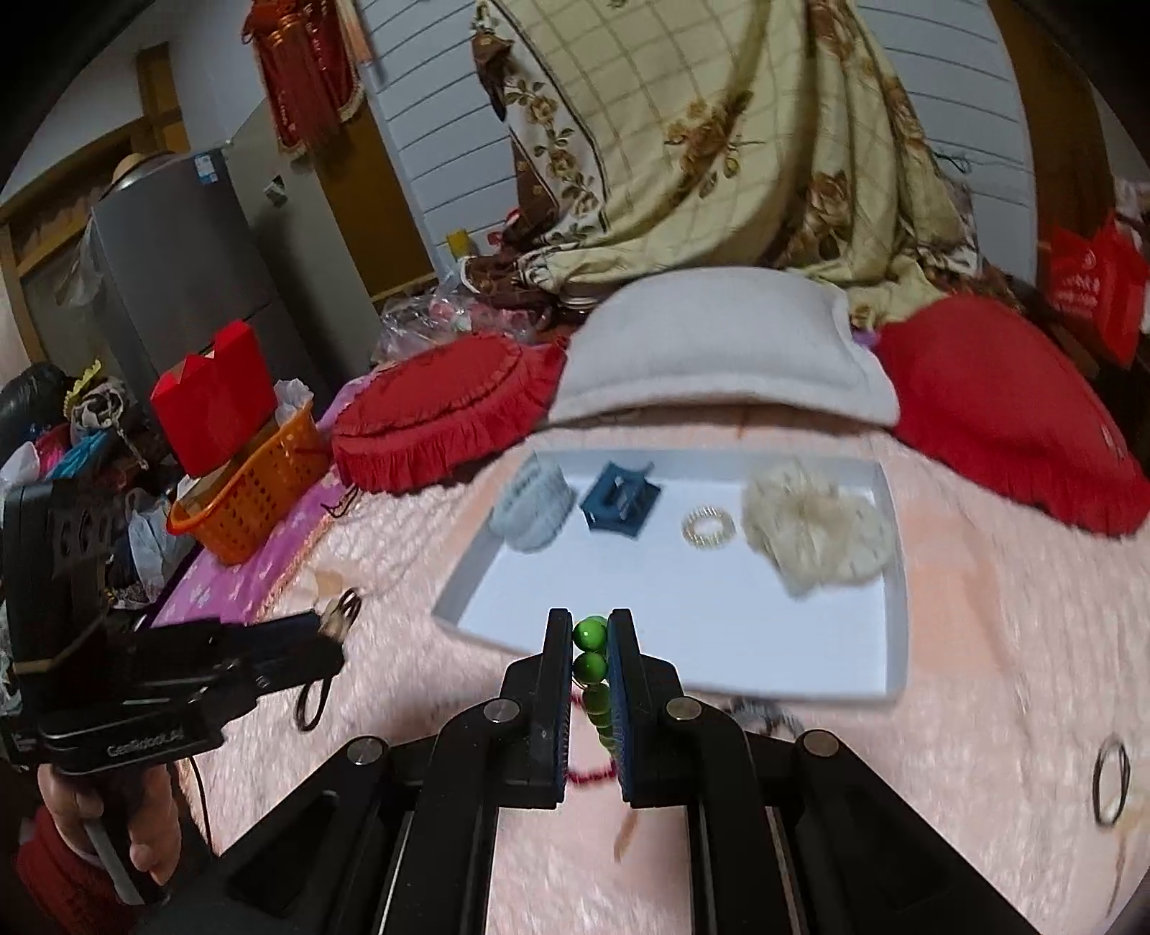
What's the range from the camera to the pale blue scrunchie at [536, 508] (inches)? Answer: 15.0
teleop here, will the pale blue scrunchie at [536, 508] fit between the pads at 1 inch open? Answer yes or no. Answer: No.
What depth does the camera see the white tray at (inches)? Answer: 9.4
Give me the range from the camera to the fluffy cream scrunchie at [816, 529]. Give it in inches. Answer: 11.0
